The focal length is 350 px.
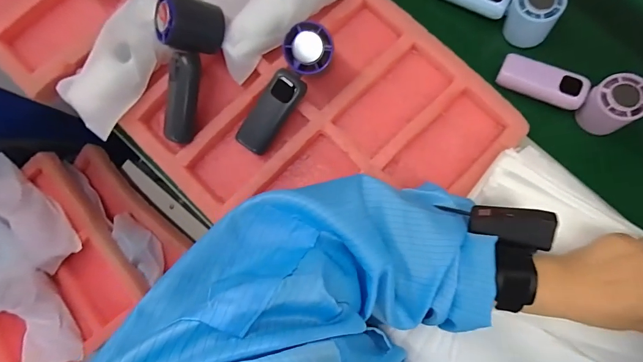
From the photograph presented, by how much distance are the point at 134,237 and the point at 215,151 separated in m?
0.321

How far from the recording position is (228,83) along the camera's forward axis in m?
0.439

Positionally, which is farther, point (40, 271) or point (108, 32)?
point (40, 271)

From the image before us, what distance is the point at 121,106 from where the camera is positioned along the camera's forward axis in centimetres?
40.9

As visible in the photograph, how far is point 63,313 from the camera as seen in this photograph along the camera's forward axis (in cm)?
60.1

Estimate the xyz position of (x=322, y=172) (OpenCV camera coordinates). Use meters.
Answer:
(0.002, -0.011, 0.419)

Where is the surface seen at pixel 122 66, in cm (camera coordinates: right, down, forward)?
(-21.7, -12.5, 40.0)

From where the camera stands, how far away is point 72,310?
60.9cm

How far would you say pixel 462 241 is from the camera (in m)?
0.304

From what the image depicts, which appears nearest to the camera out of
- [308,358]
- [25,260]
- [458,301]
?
[308,358]

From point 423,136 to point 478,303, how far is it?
0.642 feet

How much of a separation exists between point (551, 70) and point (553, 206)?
16.0 cm

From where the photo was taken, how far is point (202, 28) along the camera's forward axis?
373mm

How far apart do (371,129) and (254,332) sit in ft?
0.907

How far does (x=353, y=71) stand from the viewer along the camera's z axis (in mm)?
429

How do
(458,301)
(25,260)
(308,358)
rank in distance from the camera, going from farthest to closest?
1. (25,260)
2. (458,301)
3. (308,358)

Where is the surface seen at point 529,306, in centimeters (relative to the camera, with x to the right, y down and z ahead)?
(18.8, 11.3, 31.0)

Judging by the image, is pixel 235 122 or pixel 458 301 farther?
pixel 235 122

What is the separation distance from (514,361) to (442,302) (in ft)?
0.423

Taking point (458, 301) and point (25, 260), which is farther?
point (25, 260)

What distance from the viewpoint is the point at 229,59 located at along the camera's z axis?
40.2cm

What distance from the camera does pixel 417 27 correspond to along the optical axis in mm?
411

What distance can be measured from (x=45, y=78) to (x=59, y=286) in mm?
345
